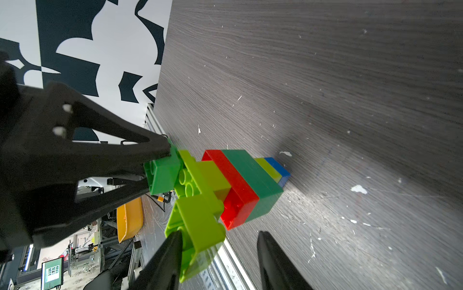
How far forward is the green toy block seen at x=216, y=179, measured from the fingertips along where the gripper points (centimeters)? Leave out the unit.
4.1
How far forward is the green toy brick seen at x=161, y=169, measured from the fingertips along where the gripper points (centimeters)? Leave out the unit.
3.9
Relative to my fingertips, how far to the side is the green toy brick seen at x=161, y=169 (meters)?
left: 0.047
